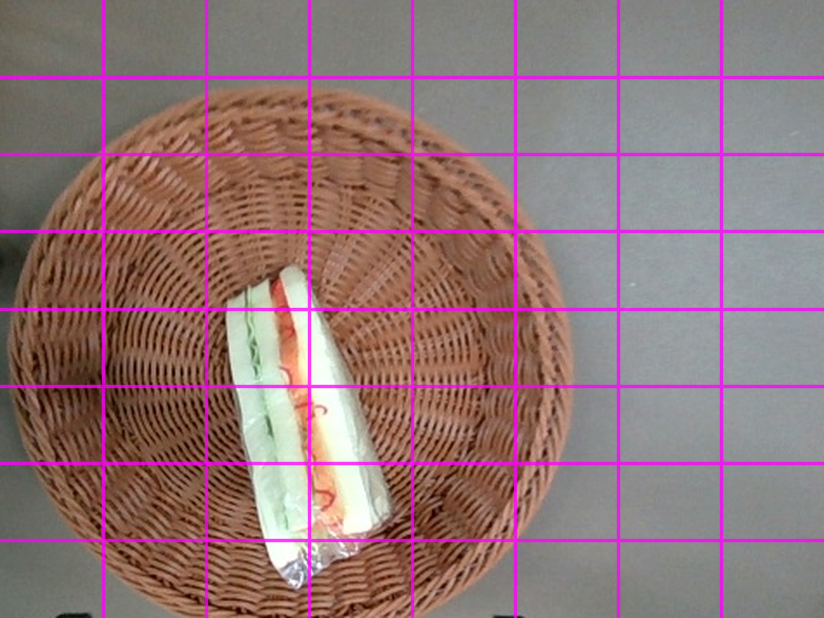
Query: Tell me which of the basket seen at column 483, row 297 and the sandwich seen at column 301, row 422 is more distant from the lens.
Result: basket
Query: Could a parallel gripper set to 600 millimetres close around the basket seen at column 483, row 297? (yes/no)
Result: Yes.
